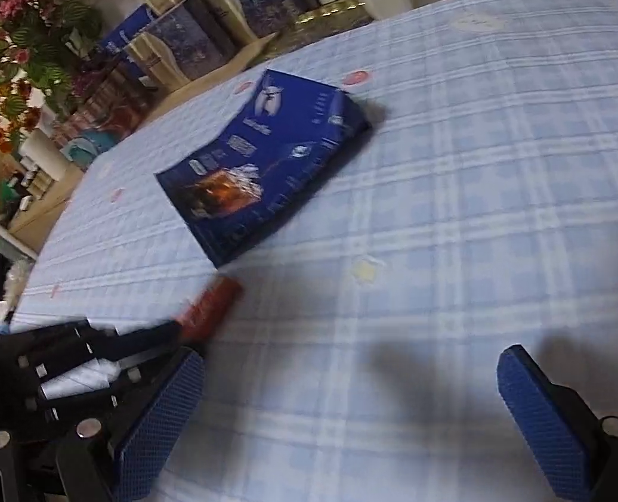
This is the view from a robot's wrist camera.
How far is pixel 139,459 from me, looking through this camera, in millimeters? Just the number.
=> 70
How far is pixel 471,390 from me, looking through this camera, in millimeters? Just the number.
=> 129
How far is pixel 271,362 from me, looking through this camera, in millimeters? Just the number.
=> 186
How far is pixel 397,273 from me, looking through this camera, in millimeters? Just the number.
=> 178
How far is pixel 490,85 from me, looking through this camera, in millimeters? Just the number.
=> 221
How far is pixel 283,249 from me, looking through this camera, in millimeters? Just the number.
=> 228
